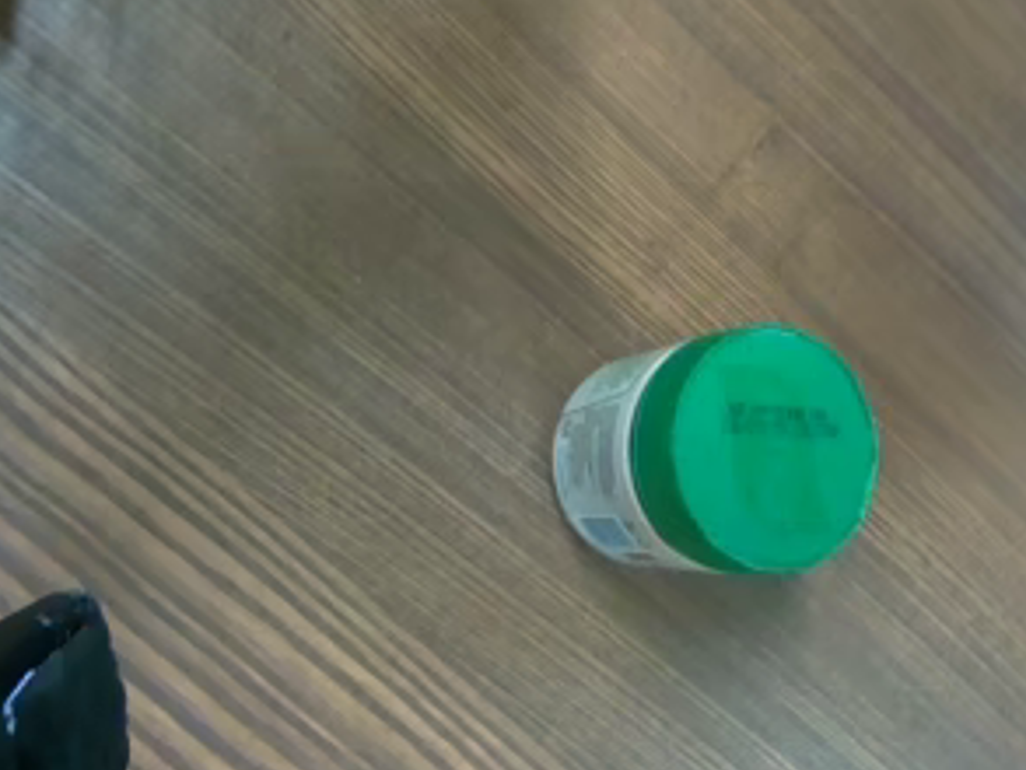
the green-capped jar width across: 6.0 centimeters
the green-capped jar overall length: 9.6 centimeters
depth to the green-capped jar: 29.6 centimeters
